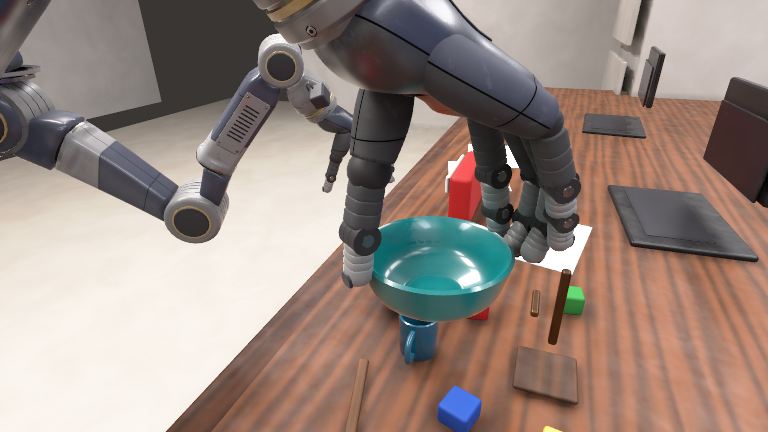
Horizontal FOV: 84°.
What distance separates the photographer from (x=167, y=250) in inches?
103.37

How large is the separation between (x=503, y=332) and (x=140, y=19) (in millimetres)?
7496

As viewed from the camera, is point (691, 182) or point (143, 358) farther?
point (143, 358)

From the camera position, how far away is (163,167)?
4.023m

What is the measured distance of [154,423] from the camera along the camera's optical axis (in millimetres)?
1524

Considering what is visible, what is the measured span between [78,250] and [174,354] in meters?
1.332

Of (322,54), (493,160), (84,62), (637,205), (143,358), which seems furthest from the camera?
(84,62)

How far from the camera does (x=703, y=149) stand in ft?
6.101

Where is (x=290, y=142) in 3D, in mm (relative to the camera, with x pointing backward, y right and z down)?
(-4742, -1039, -817)

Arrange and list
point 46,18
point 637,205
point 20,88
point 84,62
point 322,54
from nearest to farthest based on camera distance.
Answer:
1. point 322,54
2. point 20,88
3. point 637,205
4. point 46,18
5. point 84,62

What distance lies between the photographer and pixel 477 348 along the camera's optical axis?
2.577ft

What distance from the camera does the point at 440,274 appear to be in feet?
0.915

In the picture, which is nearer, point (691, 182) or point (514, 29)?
point (691, 182)

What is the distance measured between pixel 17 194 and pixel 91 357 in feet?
8.213

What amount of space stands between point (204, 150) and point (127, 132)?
5.429m

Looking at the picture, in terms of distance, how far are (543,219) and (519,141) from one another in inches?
1.75

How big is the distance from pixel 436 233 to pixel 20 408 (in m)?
2.026

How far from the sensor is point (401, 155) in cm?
428.3

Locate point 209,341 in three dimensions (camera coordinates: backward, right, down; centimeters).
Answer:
(-189.9, -77.7, 55.8)

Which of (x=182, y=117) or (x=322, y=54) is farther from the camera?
(x=182, y=117)

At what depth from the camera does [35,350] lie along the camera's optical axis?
1.859 metres

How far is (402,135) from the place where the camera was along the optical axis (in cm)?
20.4

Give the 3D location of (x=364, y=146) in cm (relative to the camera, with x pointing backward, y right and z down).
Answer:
(-20.0, -0.9, -3.3)
